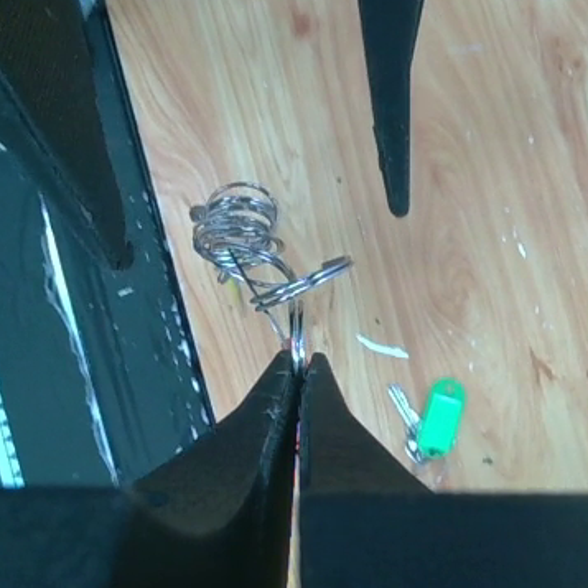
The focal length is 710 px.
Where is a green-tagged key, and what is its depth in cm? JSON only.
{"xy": [440, 422], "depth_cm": 43.3}
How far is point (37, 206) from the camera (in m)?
0.432
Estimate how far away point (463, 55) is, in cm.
44.9
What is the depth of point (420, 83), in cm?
44.8
